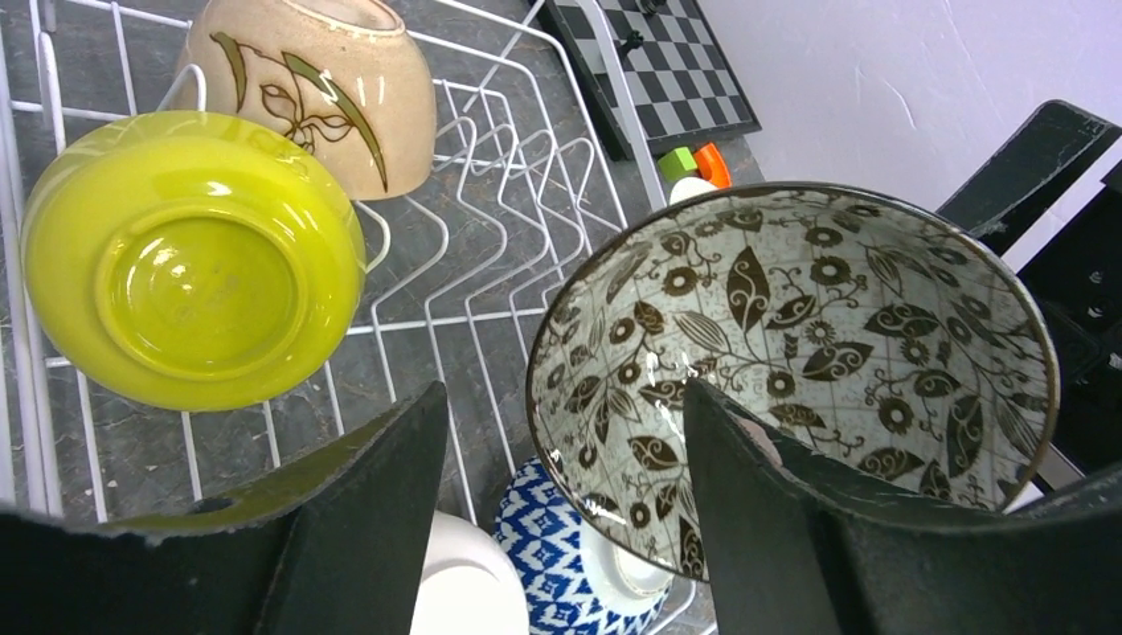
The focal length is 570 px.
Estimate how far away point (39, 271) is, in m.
0.166
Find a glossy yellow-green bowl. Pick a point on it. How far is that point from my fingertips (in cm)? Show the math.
Where the fingertips would meet: at (562, 390), depth ≈ 14.9 cm
Glossy yellow-green bowl: at (196, 248), depth ≈ 17.7 cm
Ahead = object depth − fingertip depth = 17.7 − 14.9 = 2.8 cm
Right of the fingertips ≈ -11.5 cm
Down from the fingertips ≈ -4.1 cm
Straight-line distance = √(ahead² + right² + down²) = √(2.8² + (-11.5)² + (-4.1)²) = 12.5 cm
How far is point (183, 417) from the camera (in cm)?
24.9
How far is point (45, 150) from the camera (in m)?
0.251
